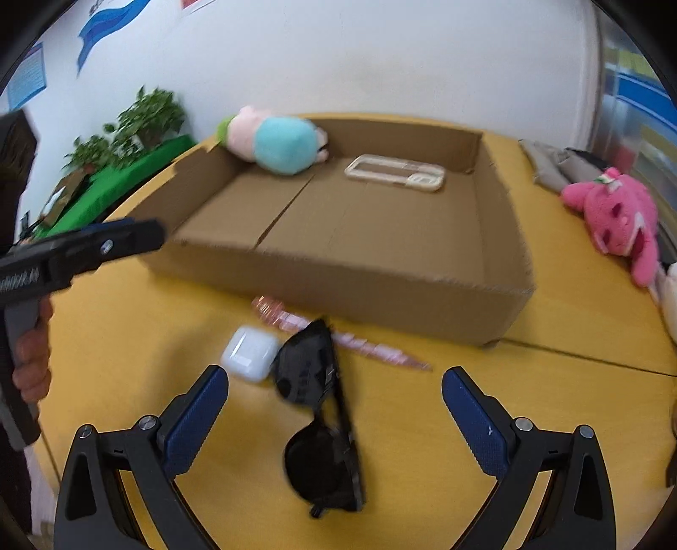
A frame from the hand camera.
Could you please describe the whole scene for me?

An open cardboard box sits on a yellow table, with a plush toy and a pale frame-like case inside it. In front of the box are a pair of black sunglasses, a small white rounded case and a pink pen, with gripper jaws at the bottom of the view. Another gripper is held at the left, a pink plush toy lies on the right, and green plants stand in the background.

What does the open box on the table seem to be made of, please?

Brown cardboard

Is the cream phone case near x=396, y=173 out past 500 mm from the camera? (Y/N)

N.

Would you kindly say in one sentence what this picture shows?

The picture shows a gripper's view of a yellow table holding an open box, sunglasses, a pen, a small white case and plush toys.

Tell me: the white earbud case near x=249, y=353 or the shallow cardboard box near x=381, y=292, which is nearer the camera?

shallow cardboard box

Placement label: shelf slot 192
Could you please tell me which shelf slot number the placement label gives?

The label gives shelf slot 192.

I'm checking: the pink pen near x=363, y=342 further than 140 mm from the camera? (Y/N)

Y.

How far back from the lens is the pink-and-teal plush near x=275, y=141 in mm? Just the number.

345

